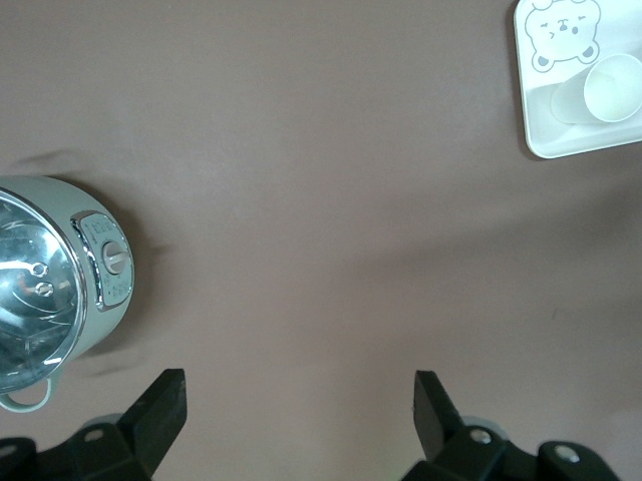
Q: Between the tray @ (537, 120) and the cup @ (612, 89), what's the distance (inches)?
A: 3.6 inches
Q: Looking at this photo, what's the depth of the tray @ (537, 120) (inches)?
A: 21.1 inches
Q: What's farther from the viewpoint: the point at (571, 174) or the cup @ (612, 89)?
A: the point at (571, 174)
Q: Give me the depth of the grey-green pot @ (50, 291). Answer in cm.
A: 48.9 centimeters
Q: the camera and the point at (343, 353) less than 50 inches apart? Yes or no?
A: yes
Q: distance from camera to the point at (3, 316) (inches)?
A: 19.3 inches
